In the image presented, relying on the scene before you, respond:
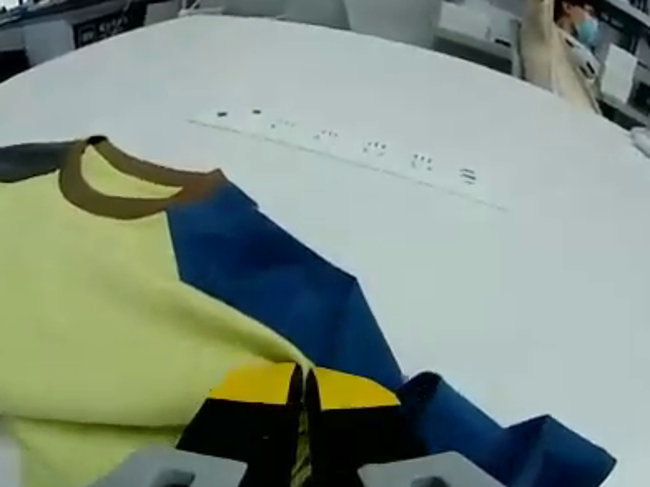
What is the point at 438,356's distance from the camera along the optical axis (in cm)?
15.4

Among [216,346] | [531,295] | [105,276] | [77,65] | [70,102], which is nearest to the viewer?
[216,346]

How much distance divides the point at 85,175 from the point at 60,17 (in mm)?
1930

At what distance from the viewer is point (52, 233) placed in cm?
16.4

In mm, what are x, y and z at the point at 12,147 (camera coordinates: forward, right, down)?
(217, -286, -81)

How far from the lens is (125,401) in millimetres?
104

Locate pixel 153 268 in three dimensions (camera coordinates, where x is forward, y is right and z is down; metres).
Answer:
(0.161, -0.085, 0.014)

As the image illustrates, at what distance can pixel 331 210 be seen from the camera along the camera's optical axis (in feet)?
0.726

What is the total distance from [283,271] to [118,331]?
0.084 meters

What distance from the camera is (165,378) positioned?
0.377 feet

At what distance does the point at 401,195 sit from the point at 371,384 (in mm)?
171

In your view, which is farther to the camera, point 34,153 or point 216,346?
point 34,153

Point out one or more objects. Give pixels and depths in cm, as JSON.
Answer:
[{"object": "blue sleeve", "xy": [276, 281], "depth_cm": 17.0}]

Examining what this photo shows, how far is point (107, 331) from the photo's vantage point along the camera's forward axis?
125mm

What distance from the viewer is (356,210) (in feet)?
0.738

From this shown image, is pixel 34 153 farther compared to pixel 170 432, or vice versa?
pixel 34 153

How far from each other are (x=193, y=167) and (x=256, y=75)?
228 millimetres

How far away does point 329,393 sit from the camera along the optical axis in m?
0.093
